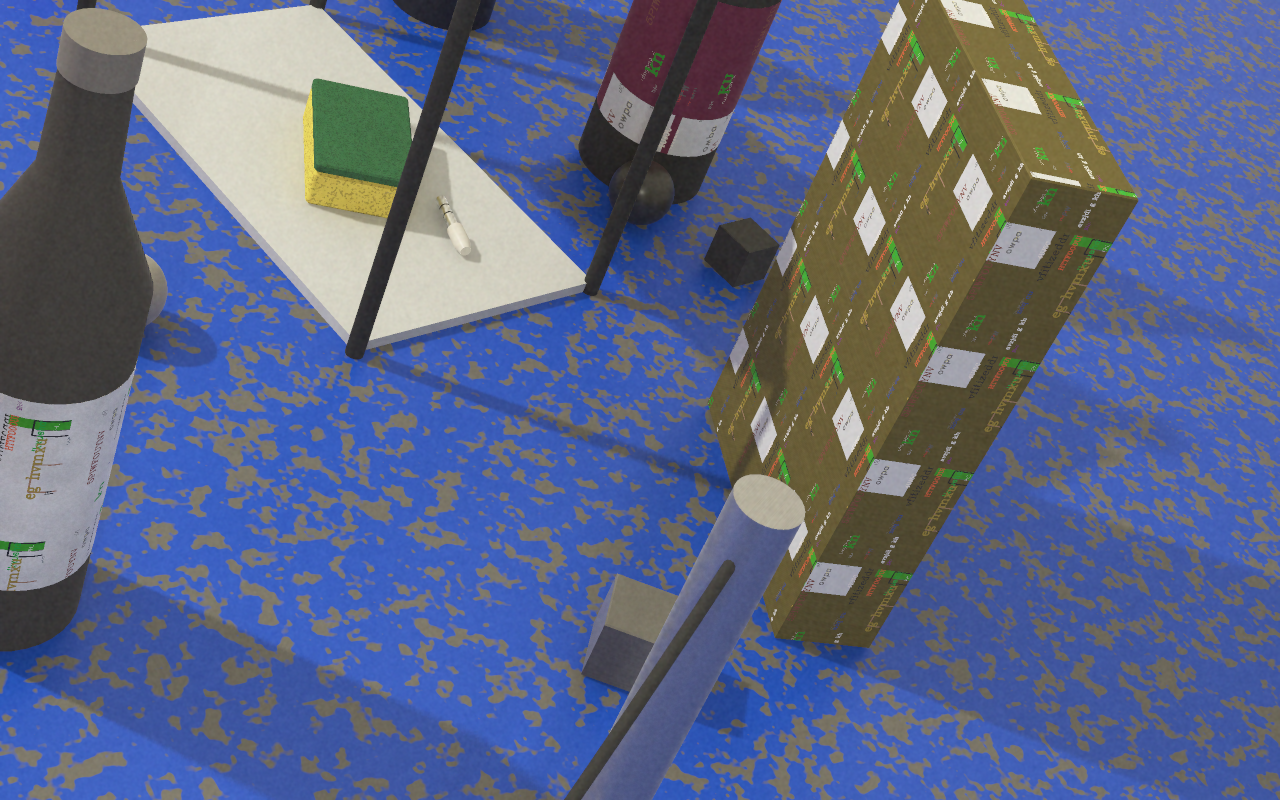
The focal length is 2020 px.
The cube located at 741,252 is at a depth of 1.29 m.
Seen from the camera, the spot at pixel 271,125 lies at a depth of 1.25 m.
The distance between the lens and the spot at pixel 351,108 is 1.24 m.
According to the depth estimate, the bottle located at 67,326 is 0.78 m from the camera.
